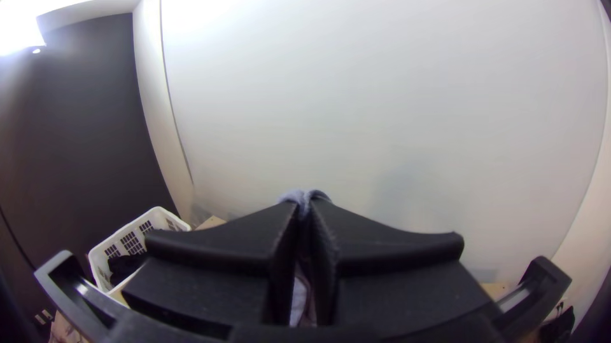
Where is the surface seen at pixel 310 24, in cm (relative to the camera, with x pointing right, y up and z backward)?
(1.1, 32.9, -52.9)

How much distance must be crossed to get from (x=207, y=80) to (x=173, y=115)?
41.9cm

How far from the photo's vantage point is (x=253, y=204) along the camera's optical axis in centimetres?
92.5

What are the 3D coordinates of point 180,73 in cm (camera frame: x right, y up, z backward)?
(-60.2, 34.4, -88.4)

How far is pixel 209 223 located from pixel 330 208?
0.950 m

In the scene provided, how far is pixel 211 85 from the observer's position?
2.608 ft

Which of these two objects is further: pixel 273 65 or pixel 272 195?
pixel 272 195

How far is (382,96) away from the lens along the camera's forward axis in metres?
0.512

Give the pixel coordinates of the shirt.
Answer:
[298, 299]

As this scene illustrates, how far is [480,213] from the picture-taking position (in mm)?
468

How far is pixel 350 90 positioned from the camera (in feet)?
1.797

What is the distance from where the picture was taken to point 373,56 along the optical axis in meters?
0.486

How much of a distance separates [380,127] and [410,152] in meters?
0.105

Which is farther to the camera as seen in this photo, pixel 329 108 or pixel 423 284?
pixel 329 108

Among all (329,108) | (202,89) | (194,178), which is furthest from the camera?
(194,178)

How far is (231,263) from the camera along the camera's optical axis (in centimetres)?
3.7

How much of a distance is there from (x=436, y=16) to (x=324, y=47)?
30.3cm

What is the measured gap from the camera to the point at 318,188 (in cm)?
71.5
